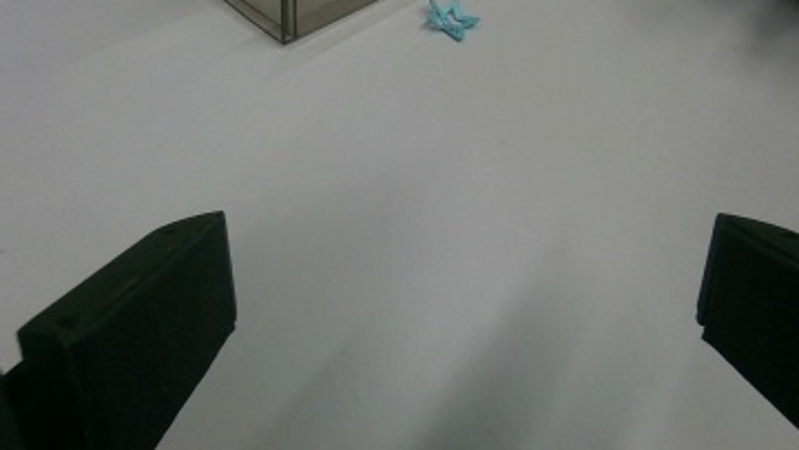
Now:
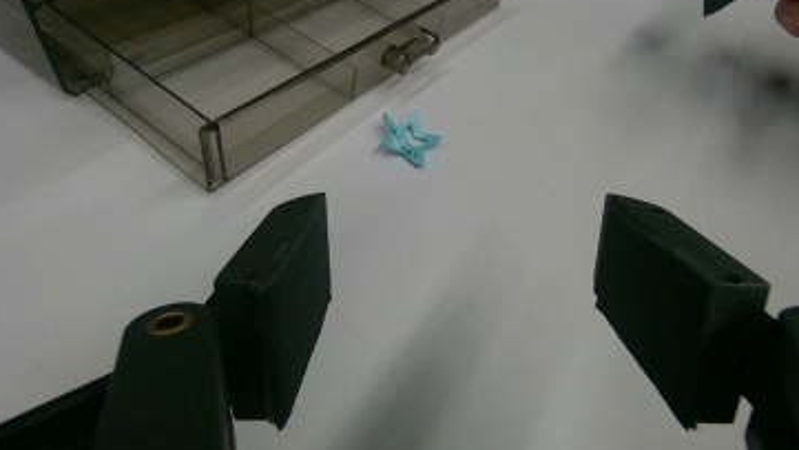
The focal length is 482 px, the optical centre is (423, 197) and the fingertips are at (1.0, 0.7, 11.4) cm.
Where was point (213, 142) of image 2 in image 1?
out of view
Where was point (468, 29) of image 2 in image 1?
out of view
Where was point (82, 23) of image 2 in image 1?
out of view
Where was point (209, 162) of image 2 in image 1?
[285, 15]
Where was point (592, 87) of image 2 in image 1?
out of view
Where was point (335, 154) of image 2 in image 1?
[387, 26]
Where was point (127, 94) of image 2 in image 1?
out of view
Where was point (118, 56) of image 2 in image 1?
out of view
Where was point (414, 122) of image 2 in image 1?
[456, 7]
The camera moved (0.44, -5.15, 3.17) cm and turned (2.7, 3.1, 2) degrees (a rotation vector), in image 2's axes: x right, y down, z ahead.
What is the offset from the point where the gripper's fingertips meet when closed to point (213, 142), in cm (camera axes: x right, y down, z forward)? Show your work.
Same point in image 1: out of view, so can't triangulate
Depth: about 15.8 cm
Right of the camera = (x - centre x) * depth / focal length = (213 - 423) * 15.8 / 482 = -6.9 cm
Down from the camera = (y - centre y) * depth / focal length = (142 - 197) * 15.8 / 482 = -1.8 cm
From the fingertips = (right, down, depth) - fingertips = (-6.9, -1.8, 15.8) - (1.0, 0.7, 11.4) = (-7.9, -2.5, 4.4) cm
Between the fingers? no
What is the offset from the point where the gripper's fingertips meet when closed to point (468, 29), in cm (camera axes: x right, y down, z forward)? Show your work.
Same point in image 1: out of view, so can't triangulate
Depth: about 28.6 cm
Right of the camera = (x - centre x) * depth / focal length = (468 - 423) * 28.6 / 482 = 2.7 cm
Down from the camera = (y - centre y) * depth / focal length = (29 - 197) * 28.6 / 482 = -10.0 cm
From the fingertips = (right, down, depth) - fingertips = (2.7, -10.0, 28.6) - (1.0, 0.7, 11.4) = (1.7, -10.7, 17.2) cm
Between the fingers? no
